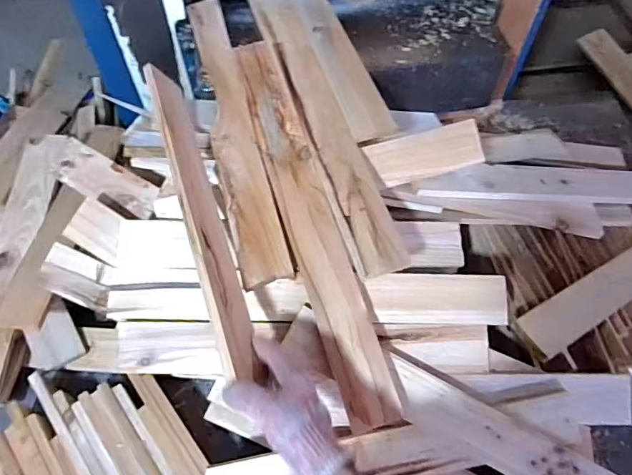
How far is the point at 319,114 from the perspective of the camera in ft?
2.389

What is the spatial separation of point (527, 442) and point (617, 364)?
0.215 metres

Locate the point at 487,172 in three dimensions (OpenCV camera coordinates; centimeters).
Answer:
(27.0, -10.2, 75.8)

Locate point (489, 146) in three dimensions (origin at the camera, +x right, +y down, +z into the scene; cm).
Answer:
(31.0, -16.3, 86.4)

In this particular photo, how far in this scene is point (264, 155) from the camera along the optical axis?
27.41 inches

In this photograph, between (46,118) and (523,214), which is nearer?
(523,214)

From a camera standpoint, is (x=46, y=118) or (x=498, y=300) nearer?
(x=498, y=300)

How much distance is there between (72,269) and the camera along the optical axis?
2.332 ft

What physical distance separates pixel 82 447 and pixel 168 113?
477 mm

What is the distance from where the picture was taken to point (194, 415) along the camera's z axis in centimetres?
75.7

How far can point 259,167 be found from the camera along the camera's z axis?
69.1cm

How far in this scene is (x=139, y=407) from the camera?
0.699m

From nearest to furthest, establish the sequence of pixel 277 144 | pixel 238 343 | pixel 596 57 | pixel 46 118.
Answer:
pixel 238 343, pixel 277 144, pixel 46 118, pixel 596 57

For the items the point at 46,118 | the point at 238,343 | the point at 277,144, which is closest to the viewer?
the point at 238,343

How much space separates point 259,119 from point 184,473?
1.668 feet

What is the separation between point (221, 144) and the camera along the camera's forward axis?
70.8 centimetres

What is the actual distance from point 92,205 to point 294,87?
0.349 meters

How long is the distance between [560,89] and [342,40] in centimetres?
132.3

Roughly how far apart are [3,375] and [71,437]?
15.9cm

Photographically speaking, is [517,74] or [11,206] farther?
[517,74]

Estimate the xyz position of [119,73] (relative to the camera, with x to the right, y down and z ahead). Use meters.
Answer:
(-0.359, -0.299, 0.881)

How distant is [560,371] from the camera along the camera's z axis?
710 mm

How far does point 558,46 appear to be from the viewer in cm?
221.4
